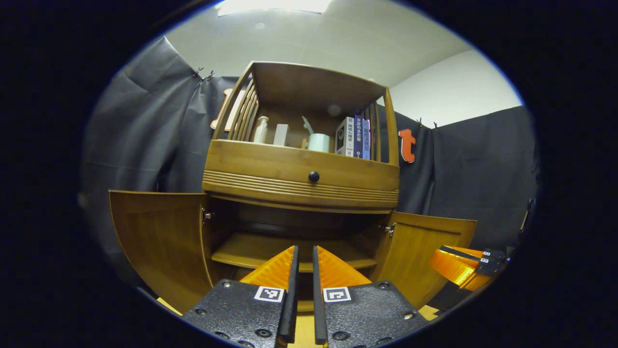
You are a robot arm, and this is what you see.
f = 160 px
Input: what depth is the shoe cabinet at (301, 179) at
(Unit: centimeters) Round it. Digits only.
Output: 35
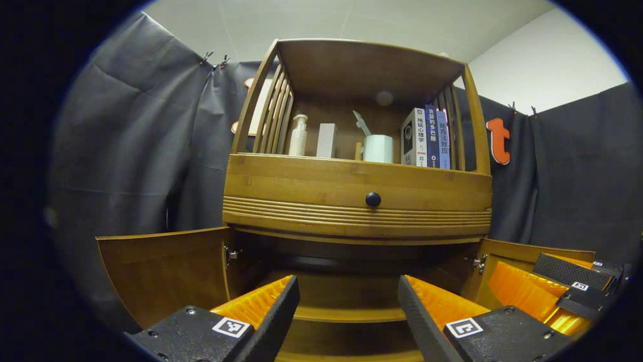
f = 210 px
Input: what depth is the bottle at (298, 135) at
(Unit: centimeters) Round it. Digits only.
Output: 62
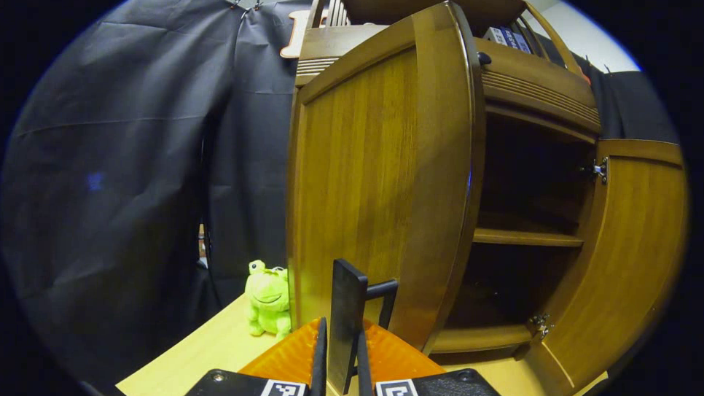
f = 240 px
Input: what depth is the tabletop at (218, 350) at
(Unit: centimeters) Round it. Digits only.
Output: 36
